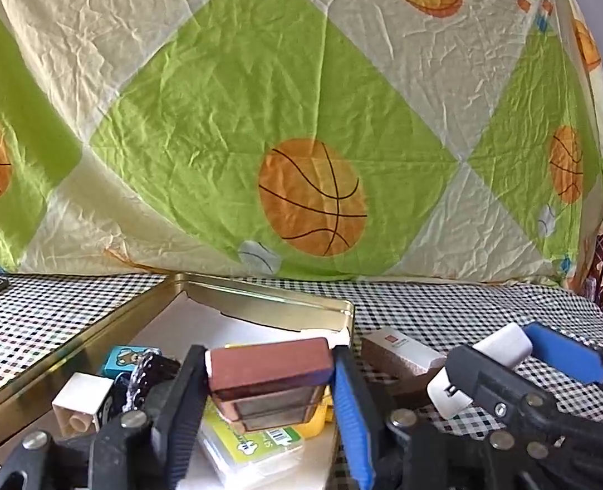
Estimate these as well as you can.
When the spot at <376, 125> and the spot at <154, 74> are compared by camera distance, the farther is the spot at <376, 125>.
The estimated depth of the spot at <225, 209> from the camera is 437 mm.
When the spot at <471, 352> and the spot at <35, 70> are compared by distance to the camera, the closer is the spot at <471, 352>.
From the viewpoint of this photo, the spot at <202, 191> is 425 mm away.
